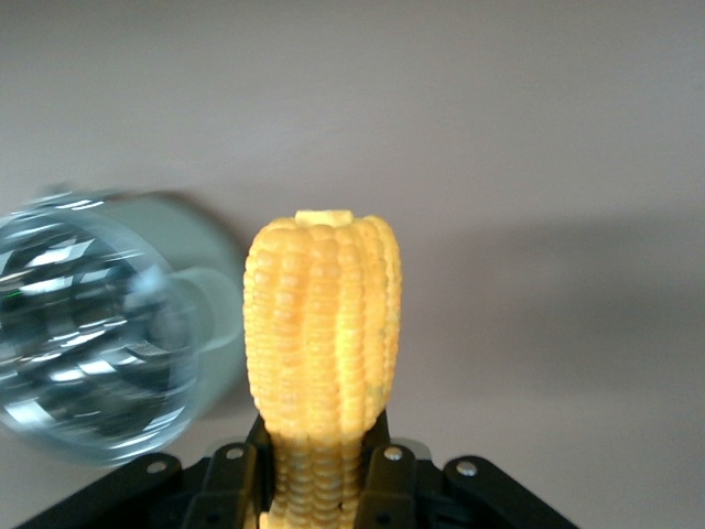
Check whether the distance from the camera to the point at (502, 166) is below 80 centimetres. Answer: Yes
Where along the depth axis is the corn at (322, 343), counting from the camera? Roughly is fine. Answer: 12 centimetres
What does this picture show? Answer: It shows a black gripper holding a yellow corn cob, with a blurred, shiny, pale green round object beside it against a plain light surface.
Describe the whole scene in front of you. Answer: A yellow ear of corn is held upright between the black jaws of my gripper. To the left is a blurry, shiny round object with a pale green side and what looks like a handle. The background is a plain greyish-white surface with a soft shadow on the right.
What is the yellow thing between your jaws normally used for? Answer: Corn is normally eaten as food.
